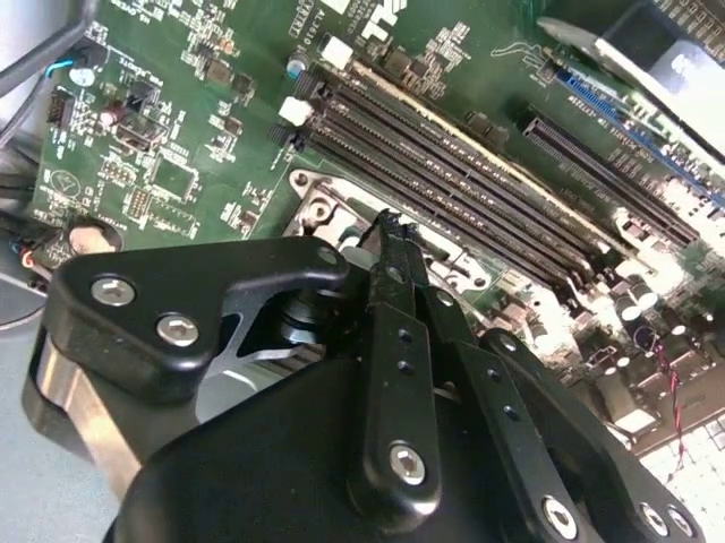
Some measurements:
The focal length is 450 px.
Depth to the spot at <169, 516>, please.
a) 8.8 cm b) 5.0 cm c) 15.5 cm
b
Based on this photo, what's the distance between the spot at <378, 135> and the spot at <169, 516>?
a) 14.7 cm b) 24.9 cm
a
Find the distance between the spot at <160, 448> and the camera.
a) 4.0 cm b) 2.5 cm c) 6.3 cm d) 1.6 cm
c
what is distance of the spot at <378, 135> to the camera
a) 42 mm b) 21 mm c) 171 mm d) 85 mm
c
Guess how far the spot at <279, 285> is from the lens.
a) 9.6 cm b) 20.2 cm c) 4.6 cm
a
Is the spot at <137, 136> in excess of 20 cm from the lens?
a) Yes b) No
b
